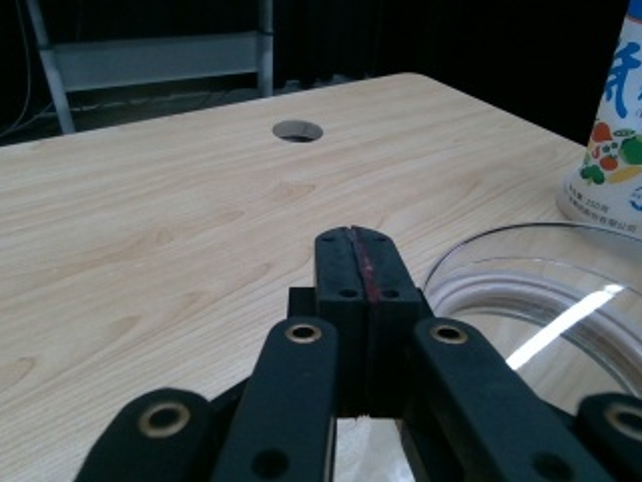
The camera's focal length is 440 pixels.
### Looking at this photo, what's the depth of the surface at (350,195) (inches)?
13.5

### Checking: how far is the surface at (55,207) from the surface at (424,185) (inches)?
11.0

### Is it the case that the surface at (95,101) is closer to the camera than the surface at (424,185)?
No.

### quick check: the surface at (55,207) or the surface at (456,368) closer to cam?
surface at (456,368)

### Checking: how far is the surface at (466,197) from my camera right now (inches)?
14.1

